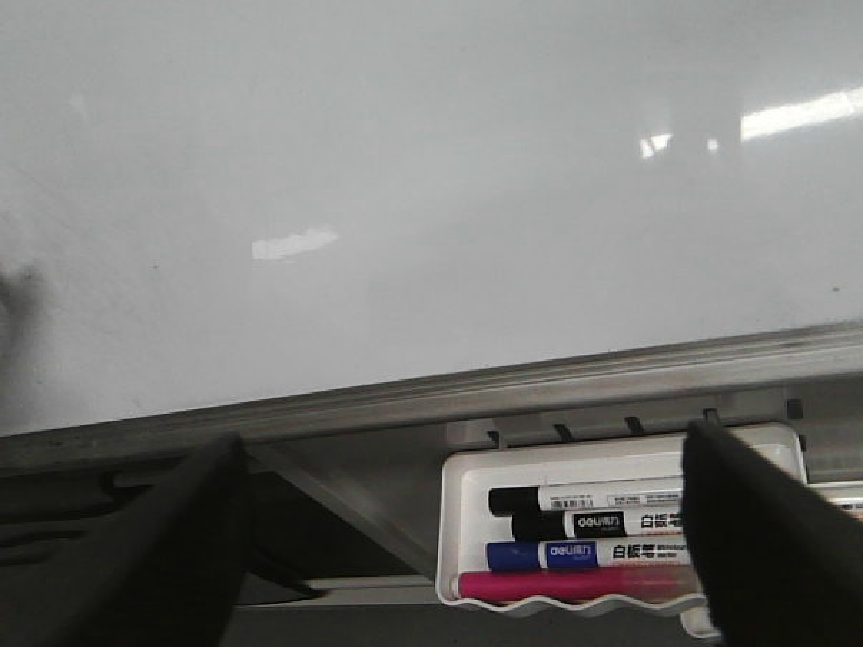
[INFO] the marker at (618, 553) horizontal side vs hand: right
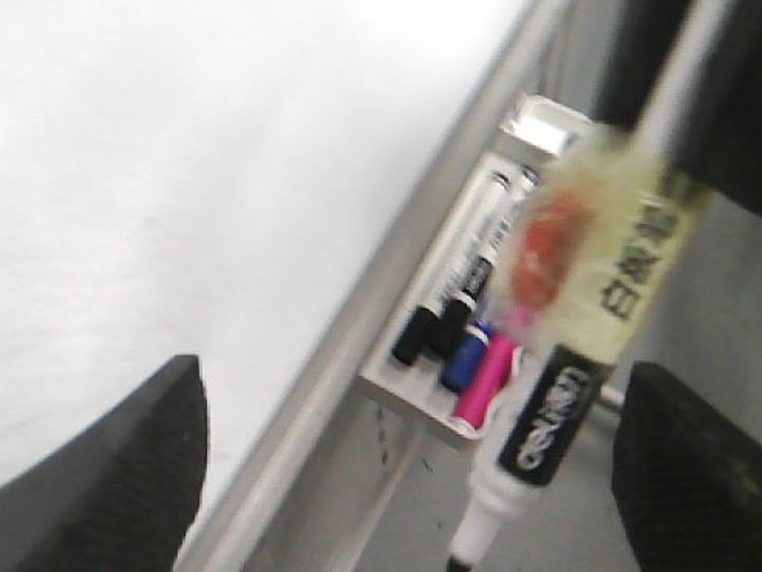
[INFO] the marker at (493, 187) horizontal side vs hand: right
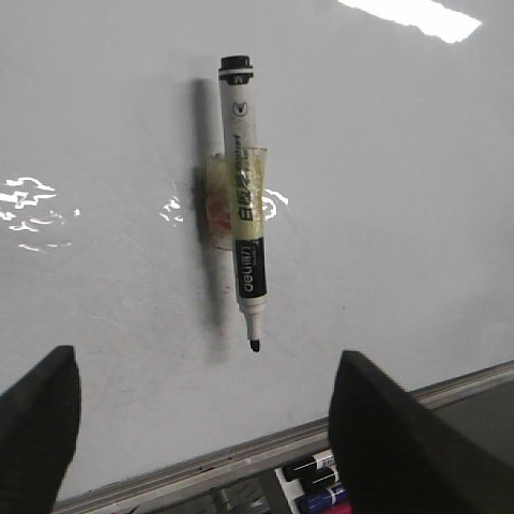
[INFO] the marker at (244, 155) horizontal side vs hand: right
